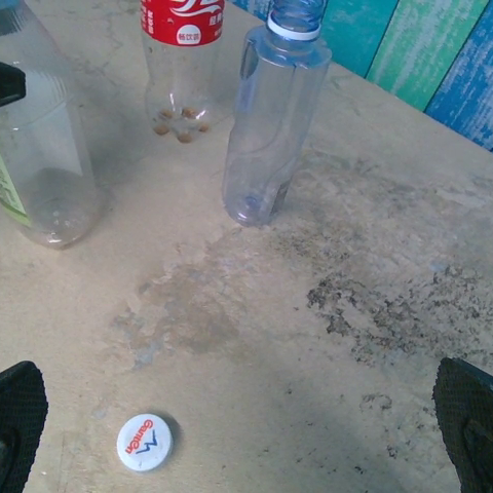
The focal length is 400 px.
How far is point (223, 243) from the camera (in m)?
0.345
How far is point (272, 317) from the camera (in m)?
0.308
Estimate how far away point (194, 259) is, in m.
0.332
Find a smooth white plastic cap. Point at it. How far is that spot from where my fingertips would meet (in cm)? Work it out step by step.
Where the fingertips would meet: pixel (239, 381), depth ≈ 9.6 cm
Smooth white plastic cap: pixel (146, 443), depth ≈ 23.6 cm
Forward = object depth - fingertip depth = 23.6 - 9.6 = 14.0 cm
Right of the fingertips ≈ -5.3 cm
Down from the fingertips ≈ 8.5 cm
Straight-line distance = √(forward² + right² + down²) = √(14.0² + (-5.3)² + 8.5²) = 17.2 cm
